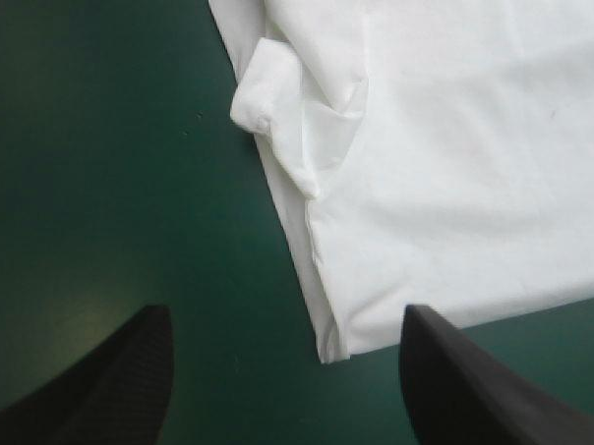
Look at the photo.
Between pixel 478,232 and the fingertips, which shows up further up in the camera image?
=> pixel 478,232
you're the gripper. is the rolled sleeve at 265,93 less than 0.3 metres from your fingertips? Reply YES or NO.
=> YES
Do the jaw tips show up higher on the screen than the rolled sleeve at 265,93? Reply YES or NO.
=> NO
